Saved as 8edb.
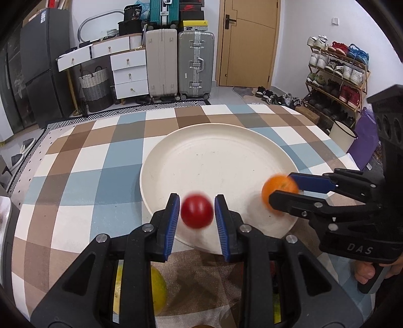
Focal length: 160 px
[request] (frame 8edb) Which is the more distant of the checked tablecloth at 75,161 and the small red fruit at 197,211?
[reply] checked tablecloth
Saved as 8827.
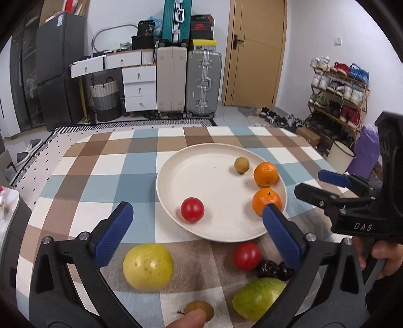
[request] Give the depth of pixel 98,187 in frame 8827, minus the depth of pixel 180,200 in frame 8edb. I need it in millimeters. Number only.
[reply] 61
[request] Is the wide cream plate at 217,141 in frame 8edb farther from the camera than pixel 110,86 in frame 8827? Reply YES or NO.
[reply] NO
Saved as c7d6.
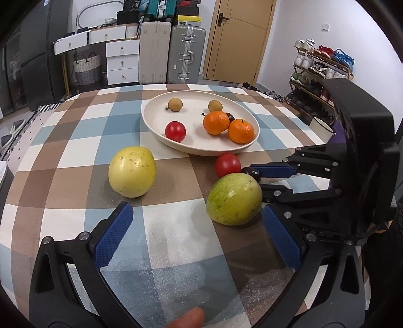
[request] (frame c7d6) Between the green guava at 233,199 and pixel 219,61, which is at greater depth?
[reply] pixel 219,61
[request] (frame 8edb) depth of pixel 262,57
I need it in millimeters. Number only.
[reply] 1980
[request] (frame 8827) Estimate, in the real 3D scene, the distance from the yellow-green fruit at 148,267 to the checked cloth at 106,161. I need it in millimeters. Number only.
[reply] 277
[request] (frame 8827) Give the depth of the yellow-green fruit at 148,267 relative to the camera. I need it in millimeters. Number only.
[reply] 117
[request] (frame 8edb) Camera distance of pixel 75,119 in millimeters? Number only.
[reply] 1447
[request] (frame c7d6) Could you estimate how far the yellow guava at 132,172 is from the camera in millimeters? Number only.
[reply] 145
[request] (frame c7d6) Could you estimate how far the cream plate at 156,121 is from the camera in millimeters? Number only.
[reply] 291
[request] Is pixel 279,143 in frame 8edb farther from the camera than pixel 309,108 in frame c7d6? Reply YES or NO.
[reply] NO
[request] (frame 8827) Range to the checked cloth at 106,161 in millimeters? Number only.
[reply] 317
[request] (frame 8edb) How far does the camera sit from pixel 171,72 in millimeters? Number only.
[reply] 1461
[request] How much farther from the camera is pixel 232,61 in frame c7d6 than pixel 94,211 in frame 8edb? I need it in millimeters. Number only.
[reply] 1999
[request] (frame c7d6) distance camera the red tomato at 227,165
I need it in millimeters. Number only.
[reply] 193
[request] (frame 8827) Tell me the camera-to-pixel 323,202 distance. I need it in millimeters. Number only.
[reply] 169
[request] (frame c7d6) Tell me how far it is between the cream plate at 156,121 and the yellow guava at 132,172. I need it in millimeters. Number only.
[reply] 170
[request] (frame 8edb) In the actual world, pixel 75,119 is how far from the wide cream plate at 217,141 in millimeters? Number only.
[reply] 1993
